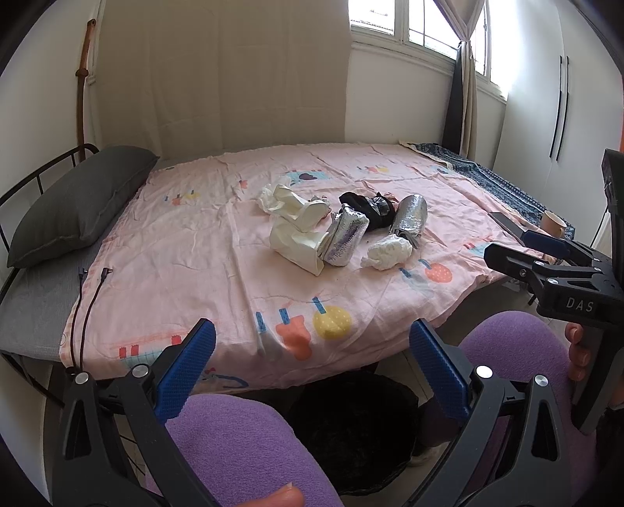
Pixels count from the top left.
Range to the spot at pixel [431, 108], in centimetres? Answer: Somewhere near 106.7cm.
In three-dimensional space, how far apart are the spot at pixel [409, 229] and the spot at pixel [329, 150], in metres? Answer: Around 0.680m, point to point.
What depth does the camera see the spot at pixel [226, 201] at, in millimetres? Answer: About 517mm.
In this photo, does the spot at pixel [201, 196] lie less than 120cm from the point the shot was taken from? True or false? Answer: true
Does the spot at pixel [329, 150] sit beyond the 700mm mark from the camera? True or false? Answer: true
